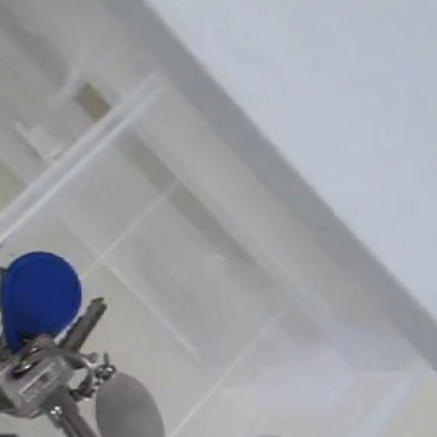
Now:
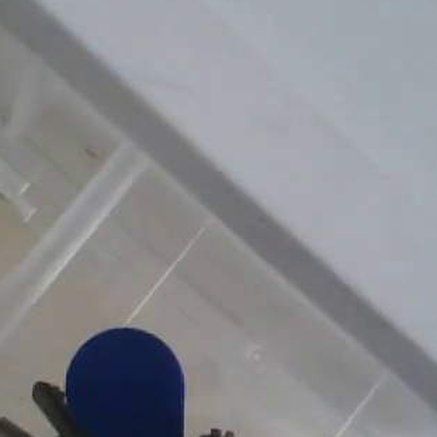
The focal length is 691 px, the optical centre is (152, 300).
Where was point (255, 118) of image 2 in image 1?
[224, 52]
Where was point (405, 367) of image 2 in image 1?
[306, 211]
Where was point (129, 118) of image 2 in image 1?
[154, 50]
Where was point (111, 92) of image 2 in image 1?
[146, 31]
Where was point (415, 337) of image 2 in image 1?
[310, 182]
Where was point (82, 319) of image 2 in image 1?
hidden
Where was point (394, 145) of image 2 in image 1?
[301, 80]
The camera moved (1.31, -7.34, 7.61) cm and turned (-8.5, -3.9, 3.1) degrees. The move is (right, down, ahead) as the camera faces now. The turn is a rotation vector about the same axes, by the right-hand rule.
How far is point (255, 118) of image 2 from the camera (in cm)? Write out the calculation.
Match in image 1: (224, 52)
Lens distortion: small
Without the rotation = (224, 52) rotated by (8.5, 3.9, -3.1) degrees = (261, -79)
Disparity in y = -79 - 118 = -197 px
Pixels from centre = -79 - 300 = -379 px
Depth = (focal length × move down - pixels from centre × move ahead) / disparity = (691 × (-7.34) - (-379) × 7.61) / (-197) = (-5071.94 - (-2884.19)) / (-197) = -2187.75 / (-197) = 11.1 cm
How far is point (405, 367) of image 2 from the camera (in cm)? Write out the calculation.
Match in image 1: (306, 211)
Lens distortion: small
Without the rotation = (306, 211) rotated by (8.5, 3.9, -3.1) degrees = (354, 91)
Disparity in y = 91 - 367 = -276 px
Pixels from centre = 91 - 300 = -209 px
Depth = (focal length × move down - pixels from centre × move ahead) / disparity = (691 × (-7.34) - (-209) × 7.61) / (-276) = (-5071.94 - (-1590.49)) / (-276) = -3481.45 / (-276) = 12.6 cm
